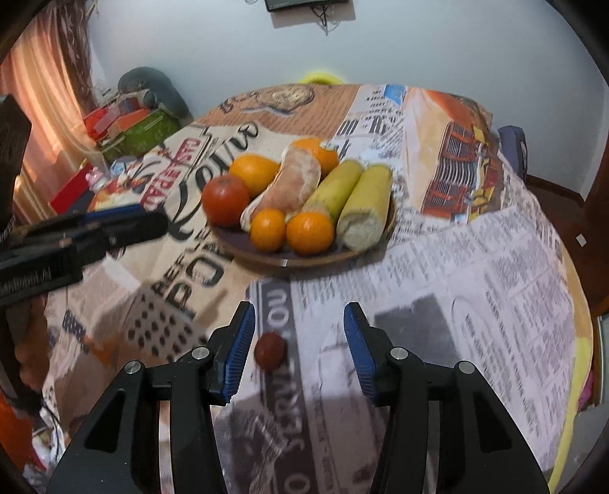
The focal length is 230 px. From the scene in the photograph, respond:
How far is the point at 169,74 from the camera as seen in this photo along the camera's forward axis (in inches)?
40.28

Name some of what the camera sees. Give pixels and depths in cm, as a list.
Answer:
- dark round plate (267, 258): 17.3 cm
- small dark red fruit (269, 350): 14.1 cm
- red apple (225, 200): 19.5 cm

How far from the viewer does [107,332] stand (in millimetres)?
175

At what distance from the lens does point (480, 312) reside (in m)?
0.139

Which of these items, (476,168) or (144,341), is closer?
(144,341)

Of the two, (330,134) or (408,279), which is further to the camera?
(330,134)

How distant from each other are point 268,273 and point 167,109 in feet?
5.103

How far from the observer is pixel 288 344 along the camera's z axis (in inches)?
6.14

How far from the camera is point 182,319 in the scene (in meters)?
0.181

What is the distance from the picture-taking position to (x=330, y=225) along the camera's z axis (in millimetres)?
174

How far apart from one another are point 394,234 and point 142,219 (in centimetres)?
19.9

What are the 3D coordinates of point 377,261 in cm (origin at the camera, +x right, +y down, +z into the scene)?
(6.7, 0.8, 18.9)

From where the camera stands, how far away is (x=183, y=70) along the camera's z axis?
1.006 meters

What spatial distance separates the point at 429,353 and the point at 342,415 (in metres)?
0.072

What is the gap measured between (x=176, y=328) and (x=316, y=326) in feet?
0.390

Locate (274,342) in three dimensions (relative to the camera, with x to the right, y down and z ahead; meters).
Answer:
(-0.015, 0.059, 0.145)

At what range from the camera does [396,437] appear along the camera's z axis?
43 millimetres

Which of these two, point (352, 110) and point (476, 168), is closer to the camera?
point (476, 168)
